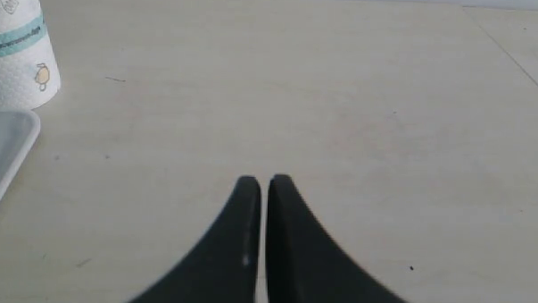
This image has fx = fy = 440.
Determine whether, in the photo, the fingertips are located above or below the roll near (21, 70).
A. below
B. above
A. below
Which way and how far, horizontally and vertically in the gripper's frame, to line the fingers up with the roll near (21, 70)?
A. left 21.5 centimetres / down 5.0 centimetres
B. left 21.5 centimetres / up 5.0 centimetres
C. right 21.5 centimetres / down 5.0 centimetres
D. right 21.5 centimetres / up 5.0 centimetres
A. left 21.5 centimetres / down 5.0 centimetres
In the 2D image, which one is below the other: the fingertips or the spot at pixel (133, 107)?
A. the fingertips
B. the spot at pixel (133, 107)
A. the fingertips
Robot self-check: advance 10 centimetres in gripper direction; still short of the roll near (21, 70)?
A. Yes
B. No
A. Yes
